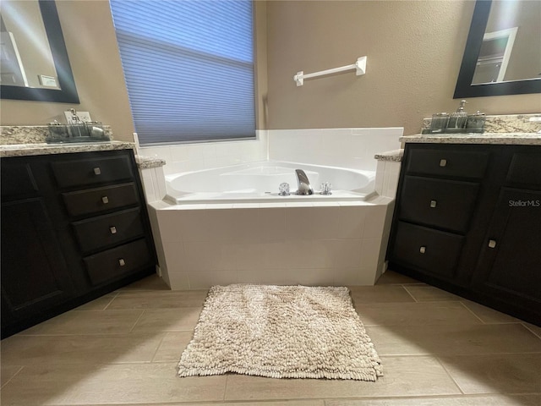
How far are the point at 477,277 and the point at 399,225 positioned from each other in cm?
42

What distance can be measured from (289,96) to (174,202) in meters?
1.64

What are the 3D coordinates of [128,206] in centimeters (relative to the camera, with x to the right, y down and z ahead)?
(-81, 2, 126)

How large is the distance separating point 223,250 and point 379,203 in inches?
35.4

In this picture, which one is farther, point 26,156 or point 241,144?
point 241,144

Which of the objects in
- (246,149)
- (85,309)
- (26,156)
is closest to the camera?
(26,156)

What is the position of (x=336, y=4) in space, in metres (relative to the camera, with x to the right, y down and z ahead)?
(0.53, -1.57, 1.75)

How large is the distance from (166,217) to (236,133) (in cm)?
142

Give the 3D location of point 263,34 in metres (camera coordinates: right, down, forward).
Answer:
(-0.07, -1.72, 2.24)

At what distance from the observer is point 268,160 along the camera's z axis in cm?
248

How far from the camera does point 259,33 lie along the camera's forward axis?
221cm

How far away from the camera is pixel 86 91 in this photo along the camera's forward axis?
1.39 meters

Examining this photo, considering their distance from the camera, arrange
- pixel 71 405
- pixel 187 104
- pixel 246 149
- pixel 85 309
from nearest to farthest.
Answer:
pixel 71 405 → pixel 85 309 → pixel 187 104 → pixel 246 149

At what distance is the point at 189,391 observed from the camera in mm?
805

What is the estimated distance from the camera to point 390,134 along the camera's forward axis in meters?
1.71

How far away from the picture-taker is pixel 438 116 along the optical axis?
1.44 meters

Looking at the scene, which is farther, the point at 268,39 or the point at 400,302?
the point at 268,39

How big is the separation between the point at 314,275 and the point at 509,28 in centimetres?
174

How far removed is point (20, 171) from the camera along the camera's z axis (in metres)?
0.92

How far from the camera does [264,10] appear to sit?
219cm

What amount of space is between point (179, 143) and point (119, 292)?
1229 millimetres

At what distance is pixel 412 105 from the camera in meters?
1.59

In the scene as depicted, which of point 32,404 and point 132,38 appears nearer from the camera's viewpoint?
point 32,404
